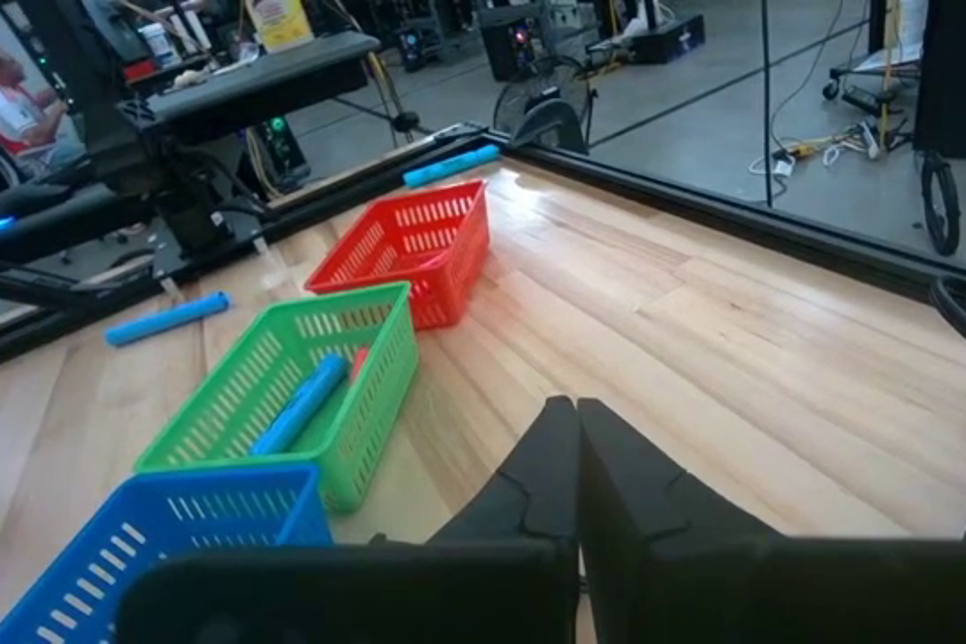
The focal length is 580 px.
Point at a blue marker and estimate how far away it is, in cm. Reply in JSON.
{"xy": [211, 305], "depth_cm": 56.0}
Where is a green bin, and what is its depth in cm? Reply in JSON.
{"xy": [312, 328], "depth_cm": 40.9}
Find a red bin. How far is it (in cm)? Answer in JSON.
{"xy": [414, 242], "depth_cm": 53.7}
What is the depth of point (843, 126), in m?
2.621
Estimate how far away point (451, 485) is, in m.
0.304
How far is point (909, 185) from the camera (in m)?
2.066
